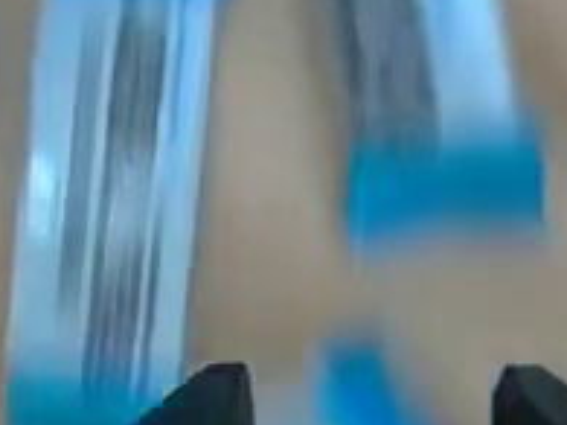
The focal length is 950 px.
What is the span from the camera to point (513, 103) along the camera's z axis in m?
0.183

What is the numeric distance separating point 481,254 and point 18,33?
9.7 cm

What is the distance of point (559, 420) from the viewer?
0.086 m

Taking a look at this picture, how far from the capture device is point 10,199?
186 millimetres

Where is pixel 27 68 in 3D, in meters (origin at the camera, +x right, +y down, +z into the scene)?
(-0.048, -0.027, 0.178)

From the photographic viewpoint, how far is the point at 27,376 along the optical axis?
7.41 inches

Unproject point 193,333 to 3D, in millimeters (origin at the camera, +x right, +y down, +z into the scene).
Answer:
(-18, 24, 187)

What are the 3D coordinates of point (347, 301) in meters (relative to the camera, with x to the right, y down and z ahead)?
(0.013, 0.018, 0.185)

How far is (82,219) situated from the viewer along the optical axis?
0.181m

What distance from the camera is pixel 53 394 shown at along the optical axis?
0.187 m

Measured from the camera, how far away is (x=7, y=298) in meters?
0.188

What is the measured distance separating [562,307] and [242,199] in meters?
0.066

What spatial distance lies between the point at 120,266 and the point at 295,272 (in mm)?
34

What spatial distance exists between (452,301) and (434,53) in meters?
0.048

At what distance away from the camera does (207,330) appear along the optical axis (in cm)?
18.7

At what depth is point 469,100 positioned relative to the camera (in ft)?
0.601

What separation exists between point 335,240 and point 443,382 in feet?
0.115

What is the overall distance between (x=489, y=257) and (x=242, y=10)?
0.068m
